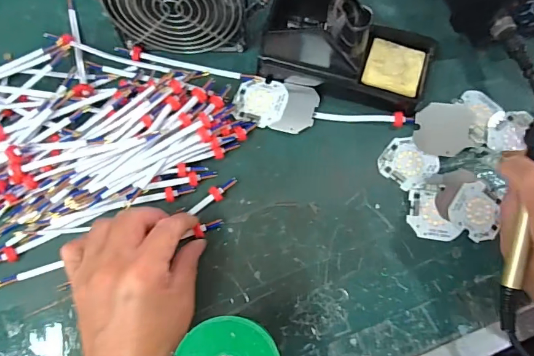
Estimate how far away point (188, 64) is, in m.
0.373
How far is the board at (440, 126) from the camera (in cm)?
35.8
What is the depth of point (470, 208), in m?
0.336
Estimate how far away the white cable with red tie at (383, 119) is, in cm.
36.4
